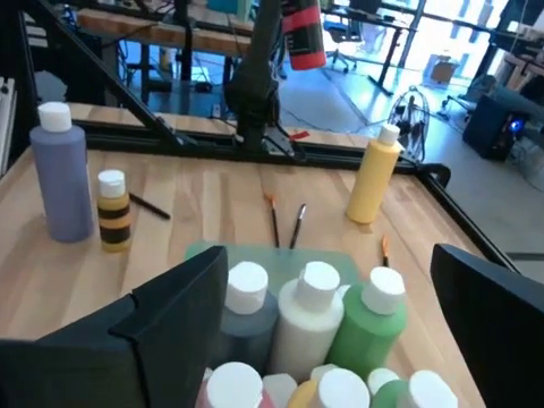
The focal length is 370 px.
Between point (205,188) and the red bottle @ (304,32), the object deeper in the scene is point (205,188).
The estimated depth of point (77,138) from the camera is 0.40m.
Point (313,76) appears at a camera distance of 4.30m.
In camera coordinates, point (193,108) has a depth of 2.50m.
The additional distance from the camera to point (435,94), beyond point (501,60), is 1.04m.
The straight-line distance between the red bottle @ (304,32) and point (313,76) is 4.24m.
The segment joining point (501,60) and point (77,138) has a length of 4.28m.
